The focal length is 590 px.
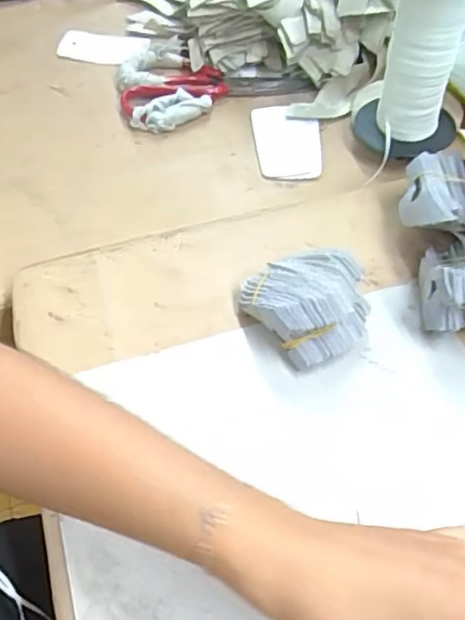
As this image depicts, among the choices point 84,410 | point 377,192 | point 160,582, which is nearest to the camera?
point 84,410

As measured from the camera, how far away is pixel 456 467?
384 mm

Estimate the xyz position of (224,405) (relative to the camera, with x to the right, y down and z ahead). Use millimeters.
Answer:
(-5, 67, 411)

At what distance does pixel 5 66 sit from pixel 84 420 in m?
0.550

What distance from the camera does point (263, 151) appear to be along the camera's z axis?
59.2cm

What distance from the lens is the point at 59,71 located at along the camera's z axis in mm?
679

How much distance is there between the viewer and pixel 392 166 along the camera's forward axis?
1.845ft

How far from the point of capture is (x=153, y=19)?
0.707 metres

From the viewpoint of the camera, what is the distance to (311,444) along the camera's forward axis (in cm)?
39.7

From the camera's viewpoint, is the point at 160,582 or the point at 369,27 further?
the point at 369,27

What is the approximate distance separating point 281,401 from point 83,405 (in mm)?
168

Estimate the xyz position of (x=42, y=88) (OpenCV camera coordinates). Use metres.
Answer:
(-0.211, -0.245, 0.662)

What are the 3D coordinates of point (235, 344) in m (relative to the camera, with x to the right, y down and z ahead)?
(0.002, 0.025, 0.429)

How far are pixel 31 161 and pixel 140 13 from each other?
0.886 ft

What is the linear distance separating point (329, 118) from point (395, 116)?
9.3 cm

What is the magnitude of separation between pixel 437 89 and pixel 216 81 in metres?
0.240

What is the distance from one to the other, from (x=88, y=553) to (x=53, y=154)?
40.6 cm

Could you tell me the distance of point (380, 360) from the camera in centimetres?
42.5

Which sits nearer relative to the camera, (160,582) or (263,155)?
(160,582)

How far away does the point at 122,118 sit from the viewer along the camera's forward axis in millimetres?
625

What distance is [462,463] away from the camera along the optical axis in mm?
385

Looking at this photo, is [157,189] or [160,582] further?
[157,189]

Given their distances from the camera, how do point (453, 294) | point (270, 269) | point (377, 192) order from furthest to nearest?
point (377, 192)
point (270, 269)
point (453, 294)
